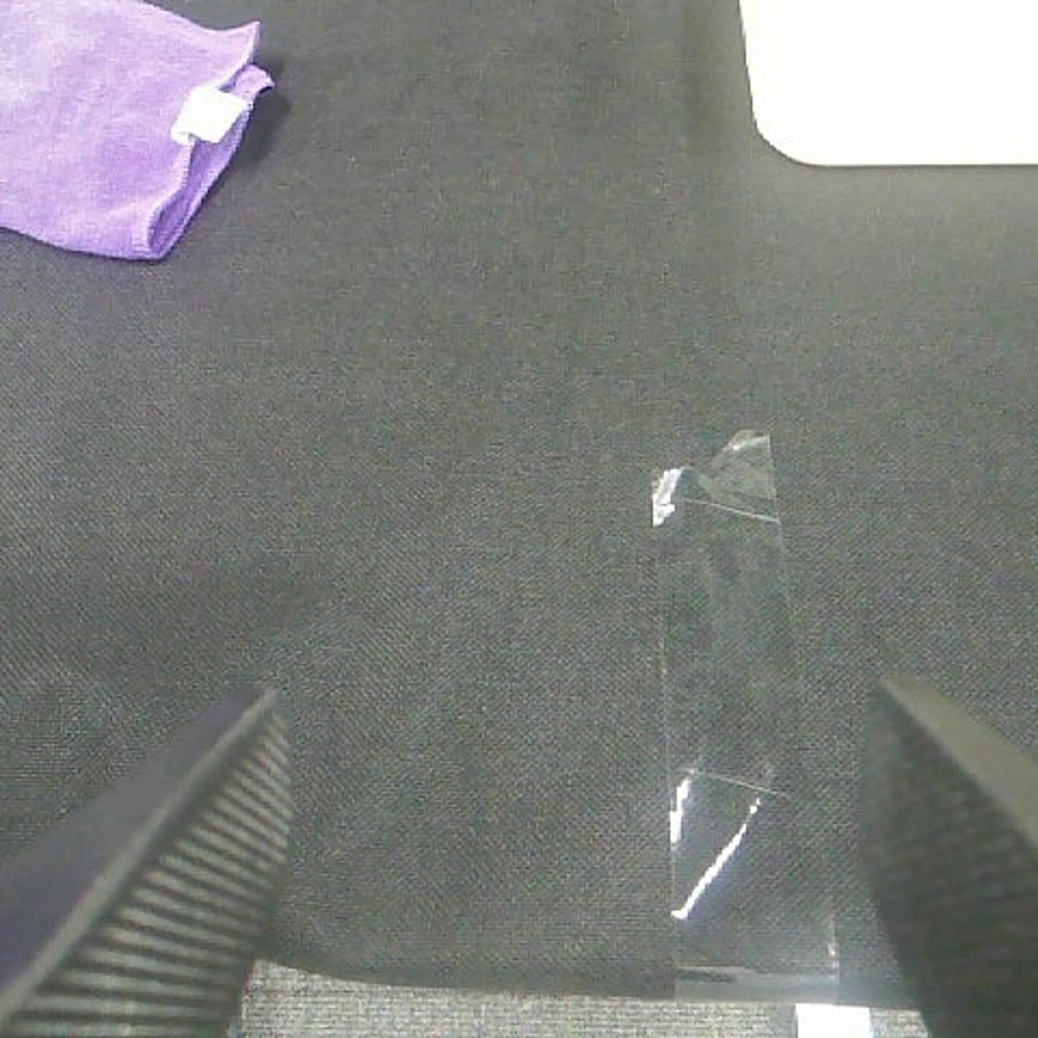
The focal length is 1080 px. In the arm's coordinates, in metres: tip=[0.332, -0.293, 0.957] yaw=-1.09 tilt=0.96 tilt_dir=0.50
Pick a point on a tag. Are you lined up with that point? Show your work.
Tag: pixel (213, 109)
Where the gripper would land, going straight down: (577, 1028)
Offset right in the image ≈ -0.153 m
Offset up in the image ≈ 0.360 m
Image right, in the arm's axes = (cos(yaw), sin(yaw)) = (cos(-1.09), sin(-1.09)) = (0.462, -0.887)
Image up, in the arm's axes = (-sin(yaw), cos(yaw)) = (0.887, 0.462)
Move = offset right × image right + offset up × image up = -0.153 × (0.462, -0.887) + 0.360 × (0.887, 0.462) = (0.249, 0.302) m
New position = tip + move = (0.332, -0.293) + (0.249, 0.302) = (0.581, 0.009) m
Distance to move = √(0.249² + 0.302²) = 0.391 m
Lined up (within 0.02 m)? 0.391 ≥ 0.02, so no
